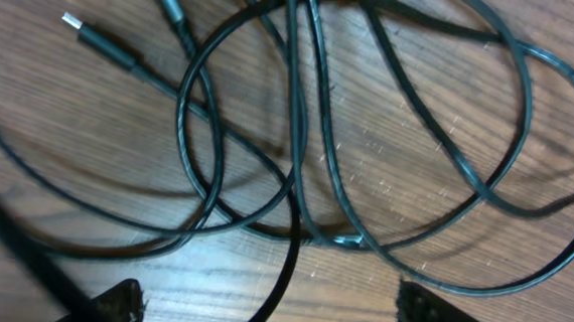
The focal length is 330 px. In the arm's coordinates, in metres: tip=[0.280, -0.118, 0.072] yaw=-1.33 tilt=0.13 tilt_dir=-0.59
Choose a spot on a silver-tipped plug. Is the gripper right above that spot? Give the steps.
Silver-tipped plug: pixel (69, 19)
Going straight down, the gripper lands at: (257, 187)
Gap right in the picture ≈ -0.079 m
Gap up in the picture ≈ 0.080 m
Picture right, in the arm's axes = (cos(yaw), sin(yaw)) = (cos(-1.33), sin(-1.33)) = (0.238, -0.971)
Picture up, in the arm's axes = (-sin(yaw), cos(yaw)) = (0.971, 0.238)
Move = gap right × picture right + gap up × picture up = -0.079 × (0.238, -0.971) + 0.080 × (0.971, 0.238) = (0.059, 0.096) m
New position = tip + move = (0.280, -0.118) + (0.059, 0.096) = (0.339, -0.022) m
Length of the move = √(0.059² + 0.096²) = 0.113 m
Lined up (within 0.02 m)? 0.113 ≥ 0.02, so no
